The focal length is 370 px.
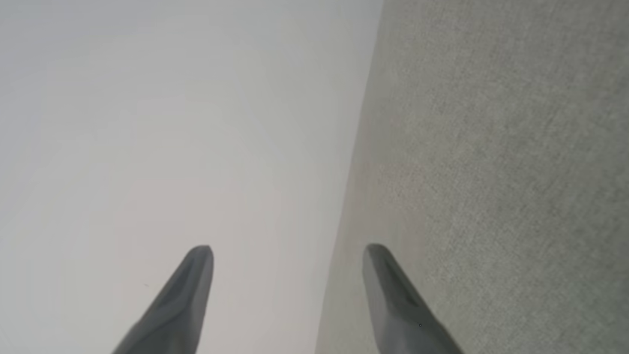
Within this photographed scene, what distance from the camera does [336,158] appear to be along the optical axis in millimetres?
685

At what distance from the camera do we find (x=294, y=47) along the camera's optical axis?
58.7 centimetres

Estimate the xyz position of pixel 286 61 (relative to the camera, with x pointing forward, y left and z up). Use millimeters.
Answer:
(596, 46, 182)

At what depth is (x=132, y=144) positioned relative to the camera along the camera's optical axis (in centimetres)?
61.1

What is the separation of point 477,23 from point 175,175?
559mm

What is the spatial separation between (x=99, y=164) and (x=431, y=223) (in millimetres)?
576

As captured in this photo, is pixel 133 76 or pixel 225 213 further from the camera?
pixel 225 213

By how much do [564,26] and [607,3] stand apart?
0.71 inches

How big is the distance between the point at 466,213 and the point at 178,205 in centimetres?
57.5

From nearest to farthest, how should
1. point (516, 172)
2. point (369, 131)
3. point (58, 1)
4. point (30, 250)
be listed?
1. point (516, 172)
2. point (369, 131)
3. point (58, 1)
4. point (30, 250)

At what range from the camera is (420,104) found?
0.268 metres

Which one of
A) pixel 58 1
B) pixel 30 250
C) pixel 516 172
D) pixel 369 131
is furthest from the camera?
pixel 30 250

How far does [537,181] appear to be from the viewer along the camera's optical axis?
16.8cm

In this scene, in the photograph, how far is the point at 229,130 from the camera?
0.631 meters

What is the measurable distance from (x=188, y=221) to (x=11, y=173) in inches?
12.05

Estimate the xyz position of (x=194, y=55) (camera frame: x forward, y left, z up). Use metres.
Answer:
(0.569, 0.187, 0.189)

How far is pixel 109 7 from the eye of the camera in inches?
20.41

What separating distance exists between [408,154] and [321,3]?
1.232ft

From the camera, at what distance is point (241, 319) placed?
79.4 centimetres

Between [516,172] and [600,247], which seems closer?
[600,247]

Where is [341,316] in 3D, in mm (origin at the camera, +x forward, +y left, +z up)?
(453, -32, -170)

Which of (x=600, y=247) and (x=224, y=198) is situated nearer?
(x=600, y=247)

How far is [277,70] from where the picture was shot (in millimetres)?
599
